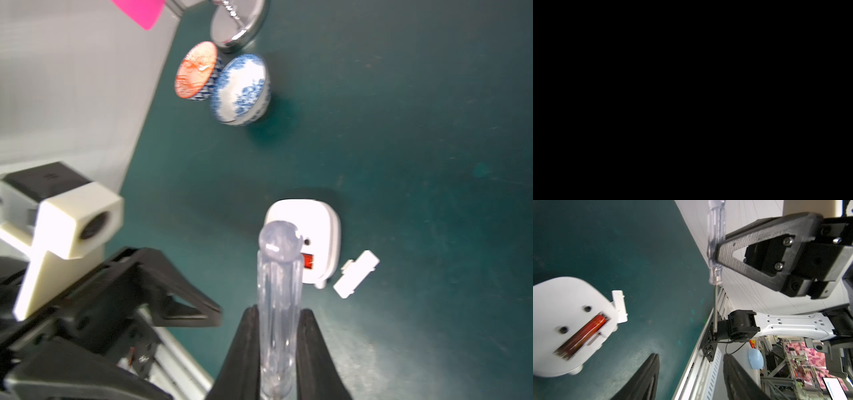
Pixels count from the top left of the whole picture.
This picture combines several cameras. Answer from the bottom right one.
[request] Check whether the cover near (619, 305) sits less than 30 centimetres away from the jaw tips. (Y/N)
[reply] Y.
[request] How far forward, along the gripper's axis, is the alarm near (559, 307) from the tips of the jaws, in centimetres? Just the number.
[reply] 4.3
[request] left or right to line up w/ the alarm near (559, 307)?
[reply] left
